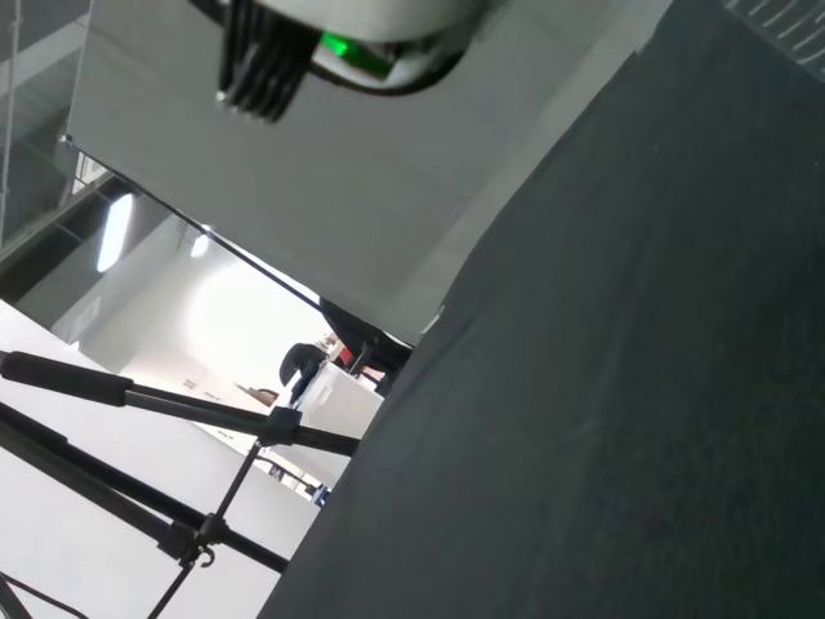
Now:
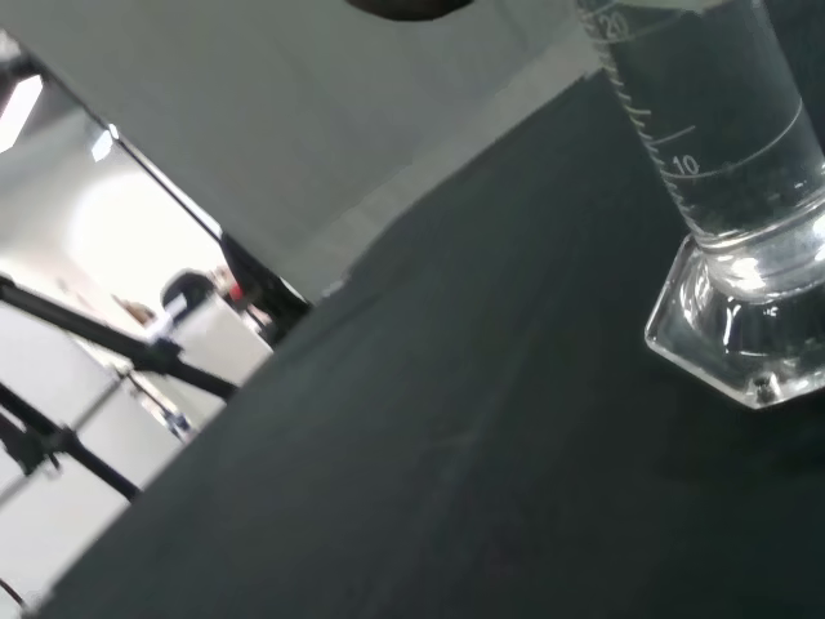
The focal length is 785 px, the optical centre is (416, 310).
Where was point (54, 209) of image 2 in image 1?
[167, 314]
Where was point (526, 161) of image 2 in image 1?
[595, 149]
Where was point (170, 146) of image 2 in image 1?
[256, 229]
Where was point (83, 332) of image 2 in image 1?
[204, 417]
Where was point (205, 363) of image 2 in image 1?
[327, 425]
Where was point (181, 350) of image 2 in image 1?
[300, 415]
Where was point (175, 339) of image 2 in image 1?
[294, 407]
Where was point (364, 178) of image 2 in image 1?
[442, 215]
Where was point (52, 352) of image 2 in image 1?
[188, 446]
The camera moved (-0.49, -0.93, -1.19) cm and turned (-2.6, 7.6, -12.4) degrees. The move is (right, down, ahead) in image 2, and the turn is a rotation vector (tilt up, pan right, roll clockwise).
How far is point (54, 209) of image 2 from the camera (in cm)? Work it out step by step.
Same point in image 1: (167, 314)
Lens distortion: small
Corrected for the turn = (167, 314) rotated by (2.6, -7.6, 12.4) degrees = (56, 210)
Disparity in x = 56 − 54 = 2 px, too small to triangulate
Depth ≈ 779.3 cm
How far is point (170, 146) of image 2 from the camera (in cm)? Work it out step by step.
Same point in image 1: (256, 229)
Lens distortion: small
Corrected for the turn = (256, 229) rotated by (2.6, -7.6, 12.4) degrees = (170, 144)
Disparity in y = 144 − 146 = -2 px, too small to triangulate
Depth ≈ 234.3 cm
